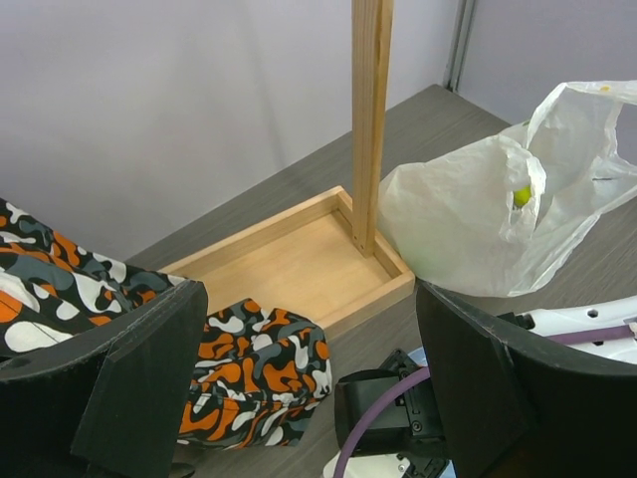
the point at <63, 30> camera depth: 18.6 inches
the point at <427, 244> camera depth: 22.3 inches
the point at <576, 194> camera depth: 23.1 inches
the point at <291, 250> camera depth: 28.1 inches
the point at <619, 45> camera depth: 26.4 inches
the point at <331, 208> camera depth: 29.4 inches
